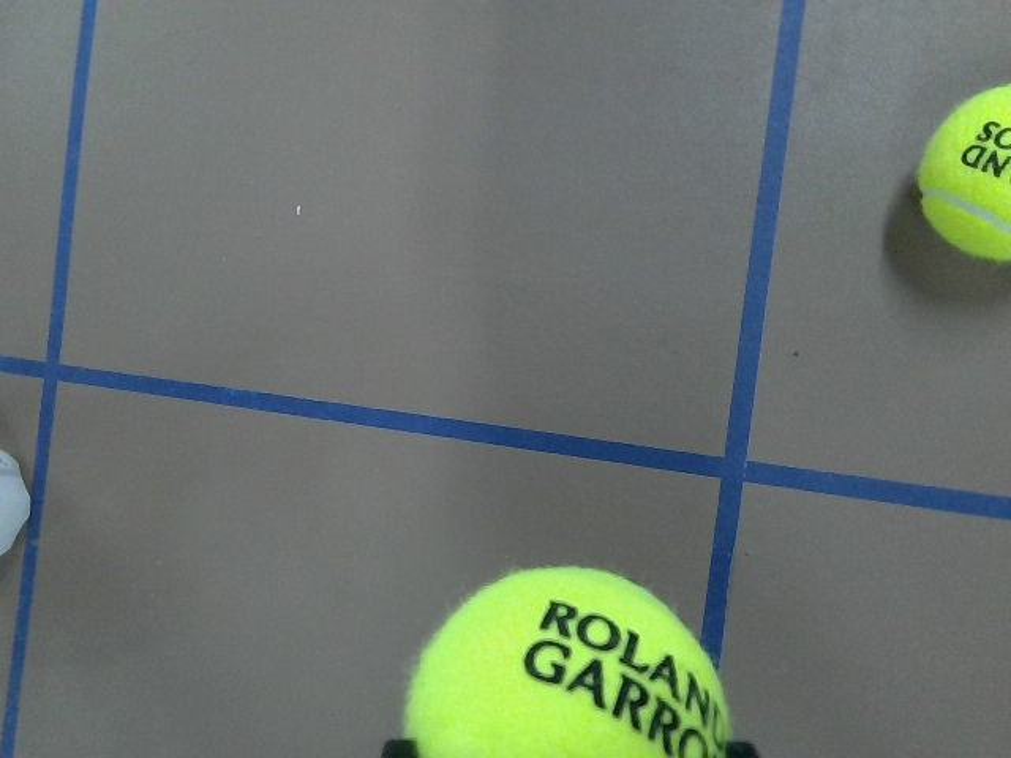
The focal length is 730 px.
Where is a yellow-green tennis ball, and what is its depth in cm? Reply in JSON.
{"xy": [563, 662], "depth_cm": 13.5}
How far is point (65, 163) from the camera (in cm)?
44.0
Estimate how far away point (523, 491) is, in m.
0.369
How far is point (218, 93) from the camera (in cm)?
41.5
